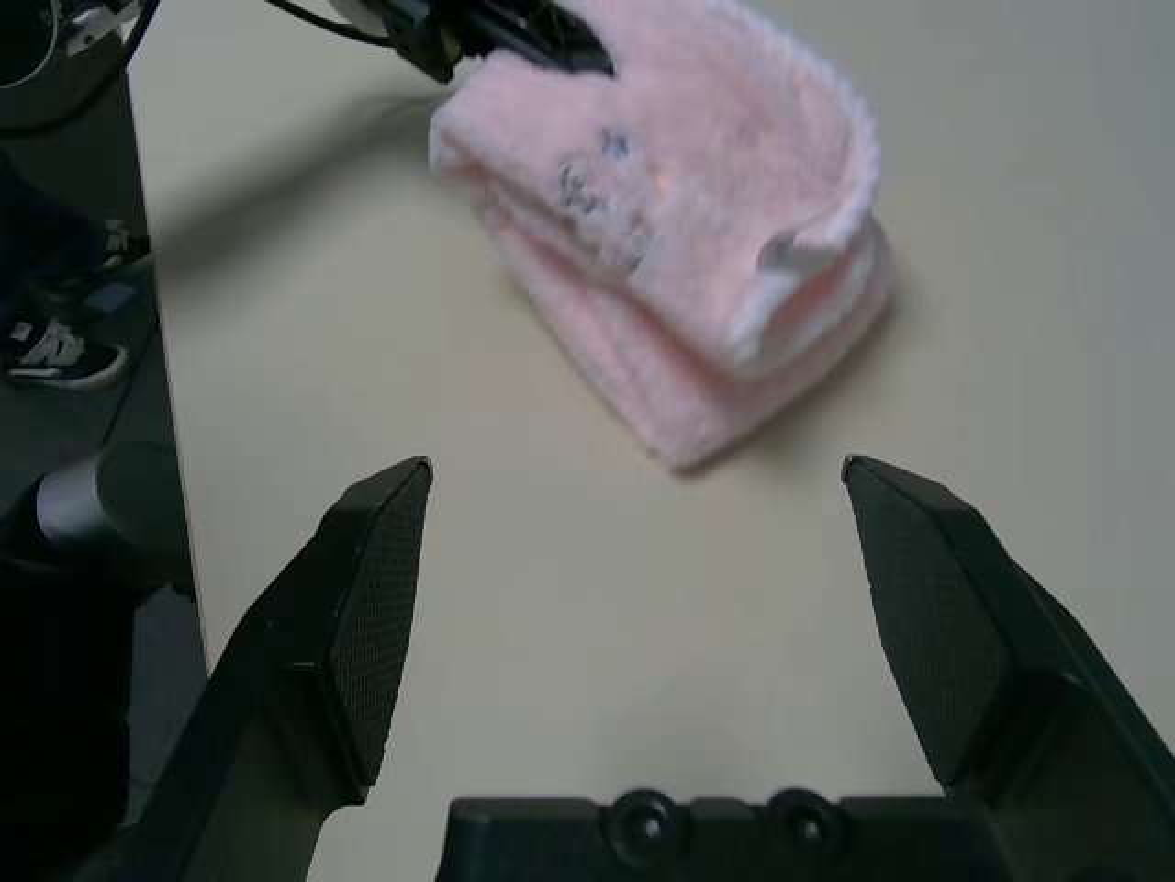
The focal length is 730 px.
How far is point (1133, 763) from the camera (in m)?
0.06
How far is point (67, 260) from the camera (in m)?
1.21
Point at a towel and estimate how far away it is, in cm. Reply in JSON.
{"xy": [674, 203], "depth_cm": 23.9}
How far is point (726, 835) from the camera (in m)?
0.06
